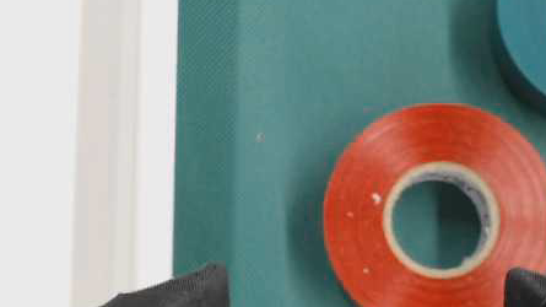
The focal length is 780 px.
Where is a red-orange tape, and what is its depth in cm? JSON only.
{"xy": [457, 144], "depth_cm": 24.7}
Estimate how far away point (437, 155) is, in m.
0.247
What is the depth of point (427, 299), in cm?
24.3
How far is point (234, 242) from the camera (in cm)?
25.9
